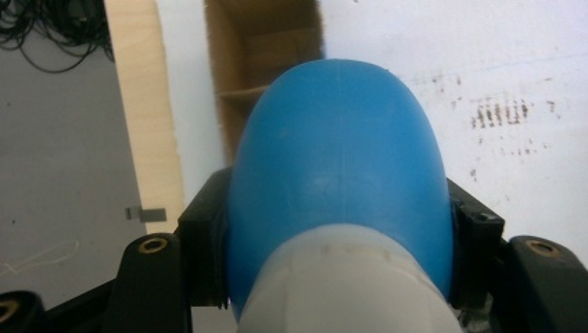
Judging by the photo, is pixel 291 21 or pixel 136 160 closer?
pixel 291 21

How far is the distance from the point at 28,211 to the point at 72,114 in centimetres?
45.3

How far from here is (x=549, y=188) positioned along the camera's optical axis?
0.405m

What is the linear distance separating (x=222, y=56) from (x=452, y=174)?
33.5cm

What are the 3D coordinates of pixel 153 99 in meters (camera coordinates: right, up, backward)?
(-0.214, 0.103, -0.455)

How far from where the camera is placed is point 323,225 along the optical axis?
68mm

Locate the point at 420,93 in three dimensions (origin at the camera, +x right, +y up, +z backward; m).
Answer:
(0.171, 0.099, -0.405)

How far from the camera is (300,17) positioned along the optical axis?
37.3 cm

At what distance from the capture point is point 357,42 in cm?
40.5

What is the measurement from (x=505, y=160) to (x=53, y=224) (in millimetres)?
1521

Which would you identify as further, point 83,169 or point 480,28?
point 83,169

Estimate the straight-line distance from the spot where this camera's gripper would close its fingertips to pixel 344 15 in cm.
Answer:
36.2

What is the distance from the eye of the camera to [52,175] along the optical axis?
119.0 centimetres

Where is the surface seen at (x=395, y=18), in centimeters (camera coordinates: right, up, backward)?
(13.5, 19.7, -39.8)

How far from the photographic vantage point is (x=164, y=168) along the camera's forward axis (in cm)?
46.8

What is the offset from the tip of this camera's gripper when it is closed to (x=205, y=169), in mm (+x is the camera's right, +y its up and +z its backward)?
(-142, 3, -337)

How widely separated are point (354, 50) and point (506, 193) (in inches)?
11.29

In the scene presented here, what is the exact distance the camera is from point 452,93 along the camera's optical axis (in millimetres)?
402

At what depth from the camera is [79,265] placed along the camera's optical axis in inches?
48.24

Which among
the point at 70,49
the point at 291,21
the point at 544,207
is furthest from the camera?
the point at 70,49

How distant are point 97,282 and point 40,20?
103.7 cm

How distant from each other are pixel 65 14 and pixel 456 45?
1332 millimetres

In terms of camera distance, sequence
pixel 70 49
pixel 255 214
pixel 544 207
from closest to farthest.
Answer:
pixel 255 214, pixel 544 207, pixel 70 49

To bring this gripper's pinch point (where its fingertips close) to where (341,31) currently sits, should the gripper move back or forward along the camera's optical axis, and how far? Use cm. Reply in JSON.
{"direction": "forward", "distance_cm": 29.2}

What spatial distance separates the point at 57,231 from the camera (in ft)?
3.988

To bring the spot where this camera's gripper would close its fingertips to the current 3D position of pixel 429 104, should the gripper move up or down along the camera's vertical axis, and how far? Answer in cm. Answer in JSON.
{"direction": "up", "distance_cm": 9.1}

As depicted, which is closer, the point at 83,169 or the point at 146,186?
the point at 146,186
